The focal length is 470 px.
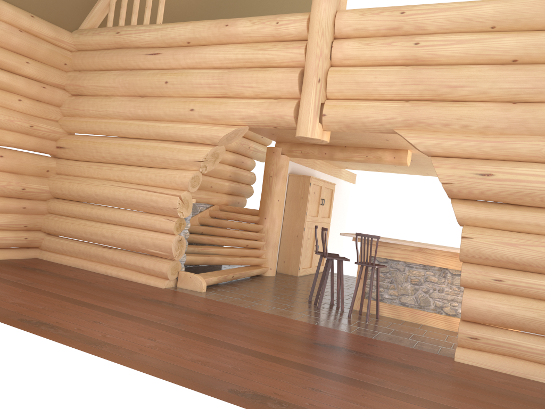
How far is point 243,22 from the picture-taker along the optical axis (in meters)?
7.44

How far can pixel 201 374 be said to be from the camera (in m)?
4.15

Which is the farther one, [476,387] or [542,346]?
[542,346]

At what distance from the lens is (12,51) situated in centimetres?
818

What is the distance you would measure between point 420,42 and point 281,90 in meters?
2.05

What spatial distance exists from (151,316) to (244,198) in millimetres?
6462

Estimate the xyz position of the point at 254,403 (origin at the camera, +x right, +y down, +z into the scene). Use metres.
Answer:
(-0.14, 1.55, 3.69)

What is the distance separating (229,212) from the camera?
1121 cm

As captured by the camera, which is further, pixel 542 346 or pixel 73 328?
pixel 542 346

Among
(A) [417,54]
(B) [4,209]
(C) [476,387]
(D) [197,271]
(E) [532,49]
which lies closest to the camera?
(C) [476,387]

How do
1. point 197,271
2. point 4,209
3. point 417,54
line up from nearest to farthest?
point 417,54
point 4,209
point 197,271

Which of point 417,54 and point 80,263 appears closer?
point 417,54

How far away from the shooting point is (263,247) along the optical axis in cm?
1063

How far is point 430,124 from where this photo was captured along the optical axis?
6076mm

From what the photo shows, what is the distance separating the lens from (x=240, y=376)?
4.24 meters

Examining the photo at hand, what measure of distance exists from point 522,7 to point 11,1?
7.86 m

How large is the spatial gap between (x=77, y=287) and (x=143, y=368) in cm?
332

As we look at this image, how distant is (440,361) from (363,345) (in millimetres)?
903

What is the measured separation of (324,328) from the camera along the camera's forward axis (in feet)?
21.0

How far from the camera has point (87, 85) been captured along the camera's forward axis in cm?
881

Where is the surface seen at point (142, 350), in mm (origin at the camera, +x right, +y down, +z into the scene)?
(-1260, 1415, 4572)

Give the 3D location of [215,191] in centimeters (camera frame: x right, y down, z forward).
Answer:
(-132, -29, 1097)

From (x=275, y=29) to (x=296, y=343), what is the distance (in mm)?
4607
